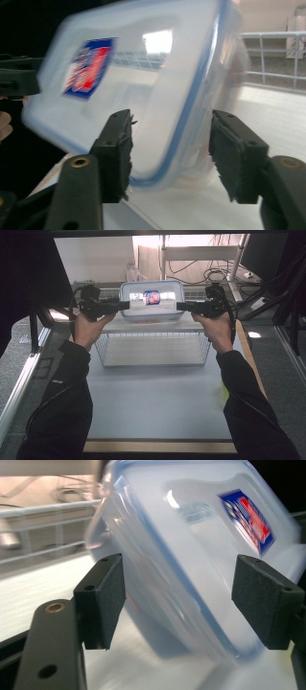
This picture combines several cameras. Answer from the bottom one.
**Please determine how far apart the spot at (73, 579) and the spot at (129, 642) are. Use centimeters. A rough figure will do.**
Roughly 18 cm in a straight line.

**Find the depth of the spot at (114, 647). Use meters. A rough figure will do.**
It's 0.34 m away.

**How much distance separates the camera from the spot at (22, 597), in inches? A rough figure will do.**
Looks like 15 in.

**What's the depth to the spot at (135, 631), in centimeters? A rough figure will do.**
It's 37 cm away.

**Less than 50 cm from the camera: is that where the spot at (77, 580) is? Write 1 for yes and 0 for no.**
1

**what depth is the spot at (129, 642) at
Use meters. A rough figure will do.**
Its depth is about 0.35 m.

